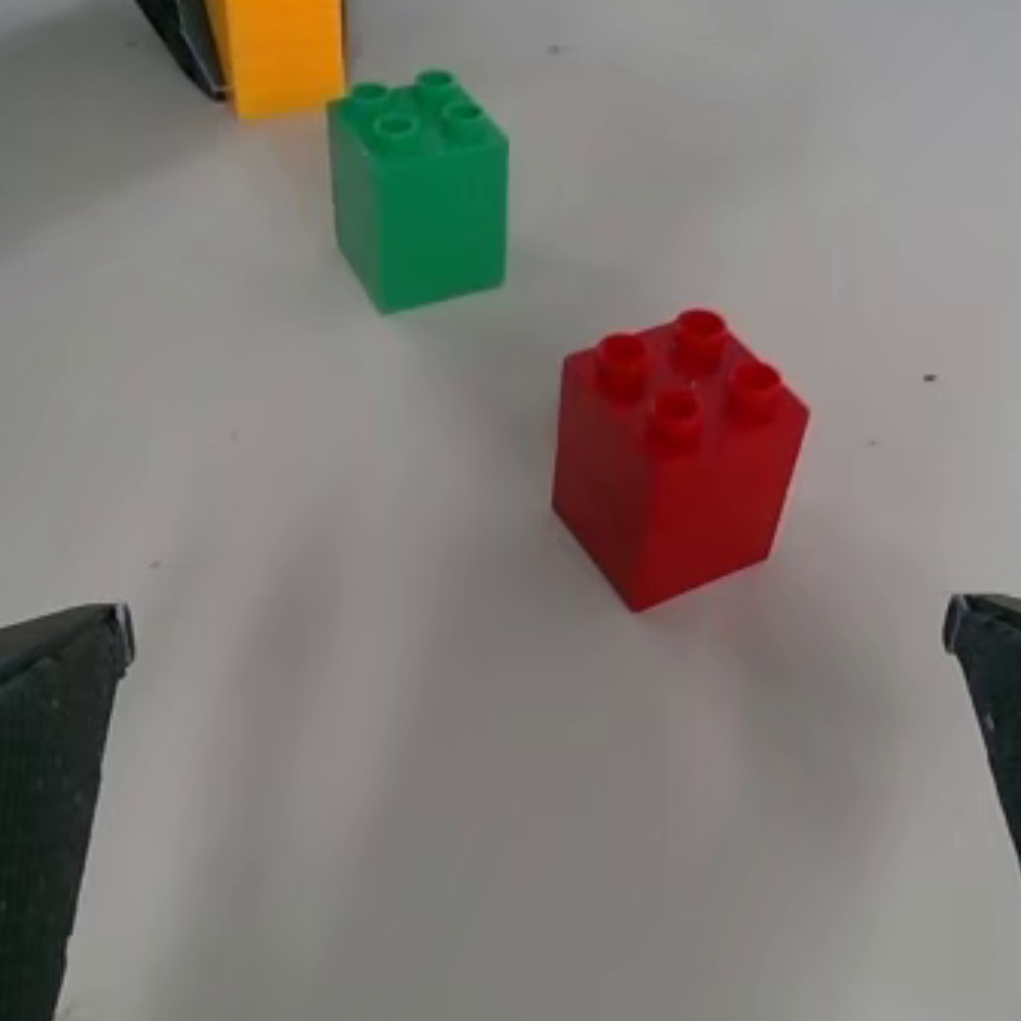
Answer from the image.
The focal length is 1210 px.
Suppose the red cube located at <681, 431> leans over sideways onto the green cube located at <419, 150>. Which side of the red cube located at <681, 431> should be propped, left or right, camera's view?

left

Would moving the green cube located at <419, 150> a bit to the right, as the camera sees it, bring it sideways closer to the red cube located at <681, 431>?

yes

